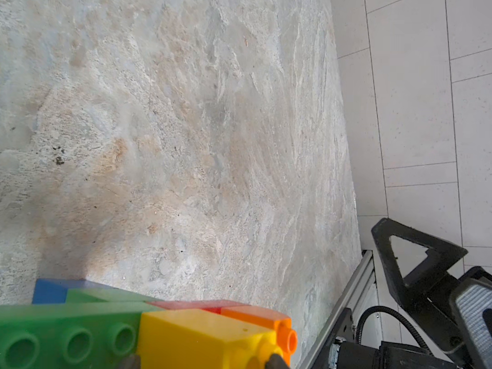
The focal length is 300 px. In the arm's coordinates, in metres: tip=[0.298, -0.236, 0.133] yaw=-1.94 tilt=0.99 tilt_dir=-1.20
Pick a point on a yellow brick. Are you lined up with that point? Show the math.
Yellow brick: pixel (204, 354)
Spot straight below the gripper: (202, 365)
Offset right in the image ≈ -0.012 m
Offset up in the image ≈ 0.008 m
Image right, in the arm's axes = (cos(yaw), sin(yaw)) = (cos(-1.94), sin(-1.94)) = (-0.361, -0.933)
Image up, in the arm's axes = (-sin(yaw), cos(yaw)) = (0.933, -0.361)
Move = offset right · image right + offset up · image up = -0.012 · (-0.361, -0.933) + 0.008 · (0.933, -0.361) = (0.012, 0.008) m
Goal = tip + move = (0.298, -0.236) + (0.012, 0.008) = (0.310, -0.228) m
Length of the move = √(0.012² + 0.008²) = 0.014 m
Lined up (within 0.02 m)? 0.014 < 0.02, so yes
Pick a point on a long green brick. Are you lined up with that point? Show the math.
Long green brick: pixel (40, 356)
Spot straight below the gripper: (202, 365)
Offset right in the image ≈ -0.041 m
Offset up in the image ≈ 0.008 m
Image right, in the arm's axes = (cos(yaw), sin(yaw)) = (cos(-1.94), sin(-1.94)) = (-0.361, -0.933)
Image up, in the arm's axes = (-sin(yaw), cos(yaw)) = (0.933, -0.361)
Move = offset right · image right + offset up · image up = -0.041 · (-0.361, -0.933) + 0.008 · (0.933, -0.361) = (0.022, 0.035) m
Goal = tip + move = (0.298, -0.236) + (0.022, 0.035) = (0.320, -0.201) m
Length of the move = √(0.022² + 0.035²) = 0.041 m
Lined up (within 0.02 m)? 0.041 ≥ 0.02, so no
